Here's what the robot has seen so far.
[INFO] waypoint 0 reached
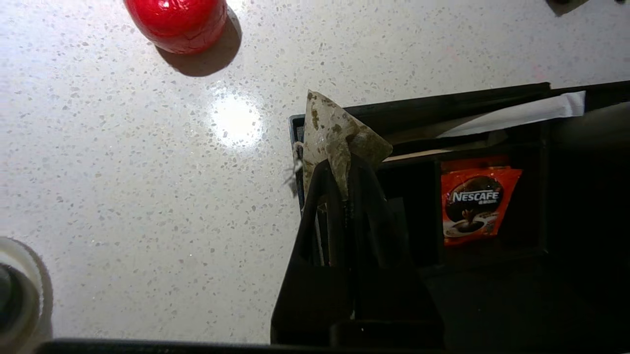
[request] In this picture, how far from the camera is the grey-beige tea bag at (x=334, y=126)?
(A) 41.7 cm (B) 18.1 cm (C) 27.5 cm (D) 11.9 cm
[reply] (D)
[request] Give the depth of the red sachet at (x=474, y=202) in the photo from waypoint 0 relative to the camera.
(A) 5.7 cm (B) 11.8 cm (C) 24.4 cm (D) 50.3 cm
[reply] (C)
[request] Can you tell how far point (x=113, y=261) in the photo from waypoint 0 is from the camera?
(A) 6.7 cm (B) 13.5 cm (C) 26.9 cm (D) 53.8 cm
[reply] (C)
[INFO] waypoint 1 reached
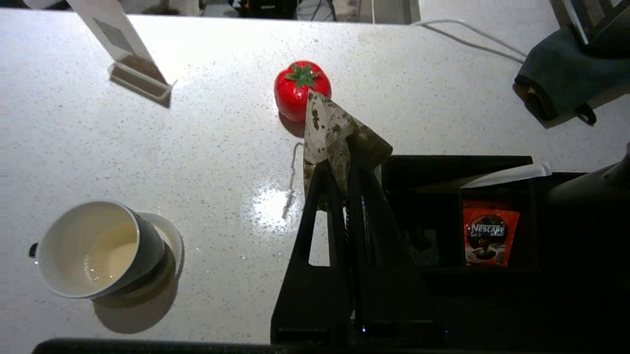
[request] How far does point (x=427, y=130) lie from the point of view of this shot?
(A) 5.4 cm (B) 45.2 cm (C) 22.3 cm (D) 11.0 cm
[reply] (B)
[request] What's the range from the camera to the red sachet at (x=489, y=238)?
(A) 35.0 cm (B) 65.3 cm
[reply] (A)
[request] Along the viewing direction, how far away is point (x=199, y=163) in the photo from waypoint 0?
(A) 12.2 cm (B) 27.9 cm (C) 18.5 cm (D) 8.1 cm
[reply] (B)
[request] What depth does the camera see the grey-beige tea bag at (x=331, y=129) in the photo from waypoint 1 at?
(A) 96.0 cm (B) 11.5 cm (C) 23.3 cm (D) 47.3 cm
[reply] (B)
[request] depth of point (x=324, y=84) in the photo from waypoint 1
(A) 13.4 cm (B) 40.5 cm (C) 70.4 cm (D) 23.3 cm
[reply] (B)
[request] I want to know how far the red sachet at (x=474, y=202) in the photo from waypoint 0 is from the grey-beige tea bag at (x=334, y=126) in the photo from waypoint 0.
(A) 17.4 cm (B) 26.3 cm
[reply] (A)
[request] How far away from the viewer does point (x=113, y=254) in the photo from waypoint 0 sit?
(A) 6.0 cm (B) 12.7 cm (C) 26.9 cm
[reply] (C)
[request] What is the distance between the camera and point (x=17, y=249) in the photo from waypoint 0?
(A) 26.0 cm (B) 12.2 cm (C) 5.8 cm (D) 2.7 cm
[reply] (A)
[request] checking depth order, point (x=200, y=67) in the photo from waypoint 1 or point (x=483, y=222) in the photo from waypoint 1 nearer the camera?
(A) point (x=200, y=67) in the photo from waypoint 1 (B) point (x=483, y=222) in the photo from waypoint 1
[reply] (B)
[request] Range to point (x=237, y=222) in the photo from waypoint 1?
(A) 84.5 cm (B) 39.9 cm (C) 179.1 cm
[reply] (B)
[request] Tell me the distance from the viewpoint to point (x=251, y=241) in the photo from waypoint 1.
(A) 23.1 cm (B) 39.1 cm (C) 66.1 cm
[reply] (B)
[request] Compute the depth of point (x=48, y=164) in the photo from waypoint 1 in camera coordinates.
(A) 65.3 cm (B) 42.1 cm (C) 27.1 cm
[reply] (B)
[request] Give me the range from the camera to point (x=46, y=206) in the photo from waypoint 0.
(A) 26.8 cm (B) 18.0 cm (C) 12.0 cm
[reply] (A)
